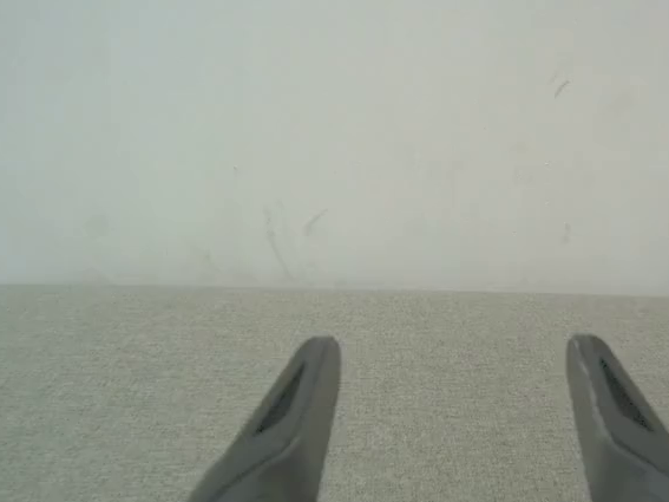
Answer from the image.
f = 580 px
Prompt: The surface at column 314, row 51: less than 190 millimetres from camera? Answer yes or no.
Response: No.

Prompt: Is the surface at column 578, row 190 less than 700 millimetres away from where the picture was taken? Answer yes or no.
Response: Yes.

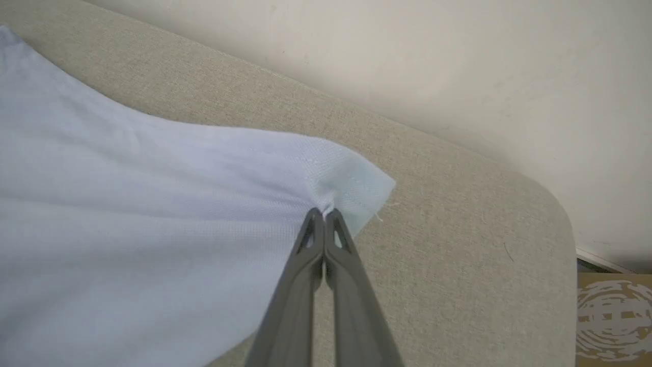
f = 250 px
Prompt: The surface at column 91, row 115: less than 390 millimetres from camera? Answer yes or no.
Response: Yes.

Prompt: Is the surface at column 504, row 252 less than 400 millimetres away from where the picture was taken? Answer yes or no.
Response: Yes.

